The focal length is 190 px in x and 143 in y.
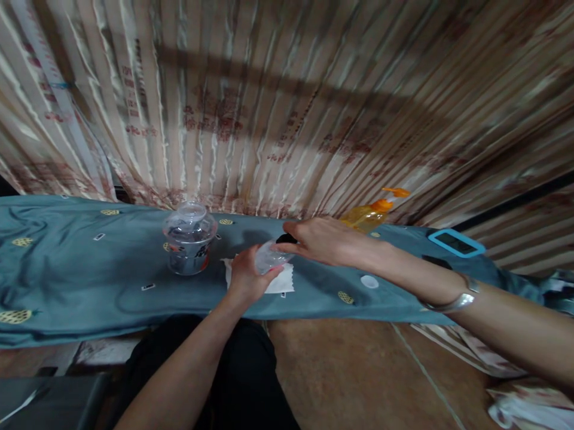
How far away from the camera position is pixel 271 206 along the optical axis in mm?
1026

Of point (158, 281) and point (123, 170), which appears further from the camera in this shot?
point (123, 170)

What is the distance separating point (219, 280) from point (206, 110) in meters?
0.75

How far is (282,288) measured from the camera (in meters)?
0.43

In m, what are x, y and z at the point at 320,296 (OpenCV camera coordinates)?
(0.075, 0.252, 0.466)

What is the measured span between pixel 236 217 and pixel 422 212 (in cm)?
129.1

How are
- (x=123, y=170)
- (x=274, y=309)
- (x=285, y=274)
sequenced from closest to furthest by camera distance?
(x=274, y=309) < (x=285, y=274) < (x=123, y=170)

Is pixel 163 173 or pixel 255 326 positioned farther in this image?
pixel 163 173

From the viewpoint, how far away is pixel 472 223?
95.4cm

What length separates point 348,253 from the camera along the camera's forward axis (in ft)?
0.74

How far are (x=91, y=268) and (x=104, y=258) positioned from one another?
1.33 inches

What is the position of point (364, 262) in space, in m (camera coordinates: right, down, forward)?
(0.078, 0.066, 0.222)

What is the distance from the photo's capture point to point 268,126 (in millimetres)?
767

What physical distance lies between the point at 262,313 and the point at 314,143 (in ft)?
2.82

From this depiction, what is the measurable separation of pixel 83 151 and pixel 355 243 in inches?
41.46

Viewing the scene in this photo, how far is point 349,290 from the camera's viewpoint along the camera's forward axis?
511mm

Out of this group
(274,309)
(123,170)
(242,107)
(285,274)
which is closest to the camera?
(274,309)

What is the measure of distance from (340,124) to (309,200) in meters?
0.44

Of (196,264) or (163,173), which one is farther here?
(163,173)

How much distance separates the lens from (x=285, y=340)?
0.72m

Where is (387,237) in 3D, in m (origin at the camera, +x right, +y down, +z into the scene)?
(0.359, 0.115, 0.808)

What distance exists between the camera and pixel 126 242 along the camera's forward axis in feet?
1.22

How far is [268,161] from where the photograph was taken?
0.88 m
